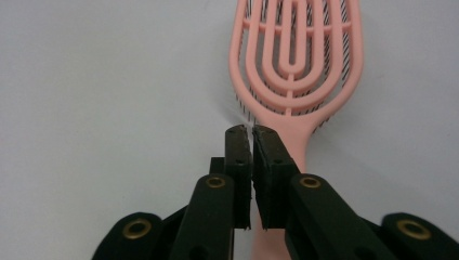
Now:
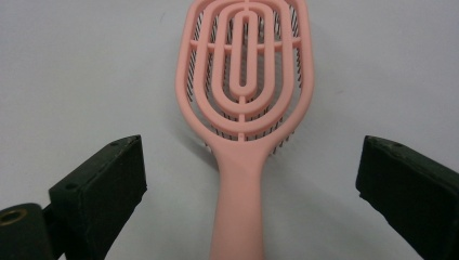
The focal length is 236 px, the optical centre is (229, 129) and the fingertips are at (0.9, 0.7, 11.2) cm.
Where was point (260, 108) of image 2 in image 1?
[308, 87]
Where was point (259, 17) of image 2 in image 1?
[307, 2]
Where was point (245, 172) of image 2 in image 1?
[292, 145]
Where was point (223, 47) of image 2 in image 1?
[274, 27]
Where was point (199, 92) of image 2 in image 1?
[251, 67]
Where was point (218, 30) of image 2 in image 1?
[269, 11]
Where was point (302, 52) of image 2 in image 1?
[352, 37]
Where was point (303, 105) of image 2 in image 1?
[350, 88]
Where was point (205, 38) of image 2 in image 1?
[257, 17]
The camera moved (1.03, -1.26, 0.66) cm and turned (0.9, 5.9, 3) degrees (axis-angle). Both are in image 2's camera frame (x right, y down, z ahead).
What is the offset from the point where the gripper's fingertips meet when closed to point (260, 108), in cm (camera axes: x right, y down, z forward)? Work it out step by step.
Same point in image 1: (308, 87)
Lens distortion: small
With the camera's turn undone = (308, 87) rotated by (-0.9, -5.9, -3) degrees = (280, 89)
Shift in x = 280 − 260 = 20 px
Pixels from centre = 280 − 229 = 51 px
Depth = (focal length × move right − pixels from centre × move ahead) / shift = (236 × 1.03 − 51 × 0.66) / 20 = (243.08 − 33.66) / 20 = 209.42 / 20 = 10.5 cm
Right of the camera = (x − centre x) × depth / focal length = (260 − 229) × 10.5 / 236 = 1.4 cm
Down from the camera = (y − centre y) × depth / focal length = (108 − 129) × 10.5 / 236 = -0.9 cm
From the fingertips = (right, down, depth) − fingertips = (1.4, -0.9, 10.5) − (0.9, 0.7, 11.2) = (0.5, -1.6, -0.7) cm
Would the fingertips close on that exact spot? maybe
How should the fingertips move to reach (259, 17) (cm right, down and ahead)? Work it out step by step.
Same point in image 1: (307, 2)
Lens distortion: small
With the camera's turn undone = (307, 2) rotated by (-0.9, -5.9, -3) degrees = (274, 7)
Shift in x = 274 − 259 = 15 px
Pixels from centre = 274 − 229 = 45 px
Depth = (focal length × move right − pixels from centre × move ahead) / shift = (236 × 1.03 − 45 × 0.66) / 15 = (243.08 − 29.7) / 15 = 213.38 / 15 = 14.2 cm
Right of the camera = (x − centre x) × depth / focal length = (259 − 229) × 14.2 / 236 = 1.8 cm
Down from the camera = (y − centre y) × depth / focal length = (17 − 129) × 14.2 / 236 = -6.7 cm
From the fingertips = (right, down, depth) − fingertips = (1.8, -6.7, 14.2) − (0.9, 0.7, 11.2) = (0.9, -7.4, 3.0) cm
Would the fingertips close on that exact spot? no
